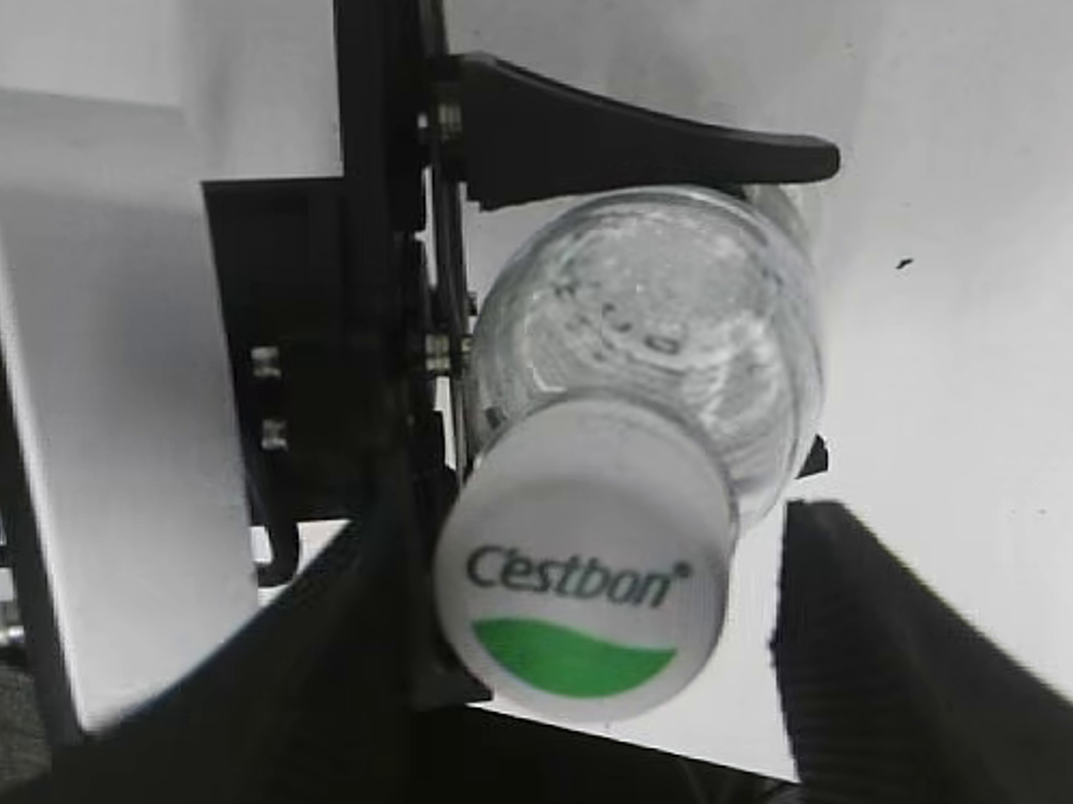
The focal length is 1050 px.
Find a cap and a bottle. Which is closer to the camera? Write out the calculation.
Cap: pixel (590, 532), depth ≈ 10.8 cm
Bottle: pixel (648, 364), depth ≈ 16.1 cm
Comparison: 10.8 < 16.1
Closer: cap
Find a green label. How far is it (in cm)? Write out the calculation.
Pixel: (551, 658)
Edges: (483, 643), (649, 679)
Size in pixels = √((649 - 483)² + (679 - 643)²) = 170 px
Real size ≈ 1.8 cm
Depth = focal length × real size / size in pixels = 1050 × 1.8 / 170 = 11.1 cm
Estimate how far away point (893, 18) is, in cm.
25.1
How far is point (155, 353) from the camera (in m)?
0.12
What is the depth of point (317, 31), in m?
0.28
